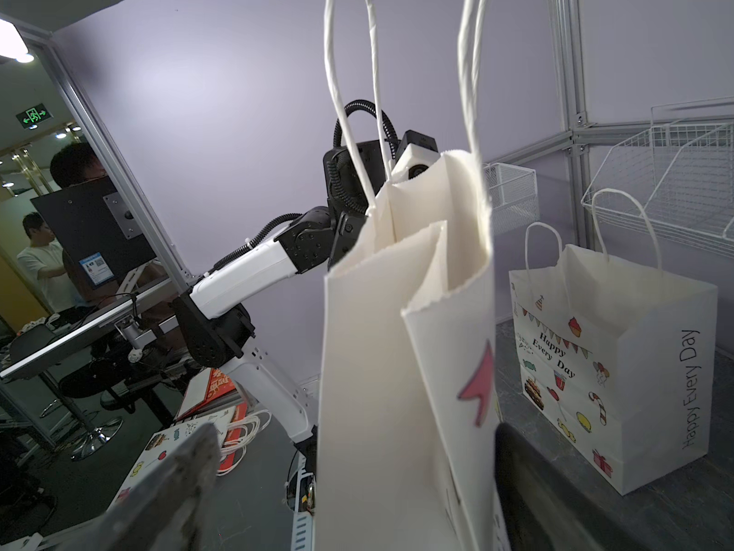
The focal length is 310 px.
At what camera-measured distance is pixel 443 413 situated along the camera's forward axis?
0.067 m

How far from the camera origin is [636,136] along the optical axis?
603 millimetres

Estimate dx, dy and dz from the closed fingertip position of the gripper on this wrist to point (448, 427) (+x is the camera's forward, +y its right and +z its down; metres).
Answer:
(-0.028, 0.022, -0.018)

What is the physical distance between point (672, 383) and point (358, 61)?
2.388 ft

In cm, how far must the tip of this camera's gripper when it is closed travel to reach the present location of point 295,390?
50.1

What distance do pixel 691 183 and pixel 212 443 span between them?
0.777 meters

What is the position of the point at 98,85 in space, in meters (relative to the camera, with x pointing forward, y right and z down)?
(0.601, -0.556, -0.367)

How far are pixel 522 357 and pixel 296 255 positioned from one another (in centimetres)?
47.2

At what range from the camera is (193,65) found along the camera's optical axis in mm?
615

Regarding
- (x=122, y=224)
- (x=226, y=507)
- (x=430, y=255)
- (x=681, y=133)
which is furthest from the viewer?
(x=122, y=224)

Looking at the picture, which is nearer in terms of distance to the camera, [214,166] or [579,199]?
[214,166]

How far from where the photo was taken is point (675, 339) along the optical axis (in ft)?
1.298

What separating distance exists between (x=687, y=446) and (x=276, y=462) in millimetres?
726

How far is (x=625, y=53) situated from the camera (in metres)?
0.596

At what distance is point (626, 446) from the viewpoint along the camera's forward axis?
0.436 m

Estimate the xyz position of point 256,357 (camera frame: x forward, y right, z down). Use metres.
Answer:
(0.509, -0.186, 0.127)

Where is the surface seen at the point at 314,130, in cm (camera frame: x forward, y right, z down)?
(68.9, -12.1, -30.7)

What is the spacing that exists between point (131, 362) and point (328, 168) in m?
1.333

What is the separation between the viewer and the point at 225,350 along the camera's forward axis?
1.517 ft

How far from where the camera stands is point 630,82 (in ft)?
1.982

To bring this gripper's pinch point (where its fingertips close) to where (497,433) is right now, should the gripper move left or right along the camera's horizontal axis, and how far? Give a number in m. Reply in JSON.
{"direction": "right", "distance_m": 0.041}

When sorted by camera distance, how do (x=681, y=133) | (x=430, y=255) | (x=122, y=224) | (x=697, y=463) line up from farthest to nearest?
(x=122, y=224) > (x=681, y=133) > (x=697, y=463) > (x=430, y=255)

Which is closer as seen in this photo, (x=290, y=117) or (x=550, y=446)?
(x=550, y=446)

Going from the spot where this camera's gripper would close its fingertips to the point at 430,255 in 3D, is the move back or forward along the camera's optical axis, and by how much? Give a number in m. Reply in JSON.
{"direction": "back", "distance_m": 0.017}

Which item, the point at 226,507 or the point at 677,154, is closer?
the point at 677,154

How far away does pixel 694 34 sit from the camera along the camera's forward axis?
0.489 m

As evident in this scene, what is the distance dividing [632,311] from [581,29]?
0.566m
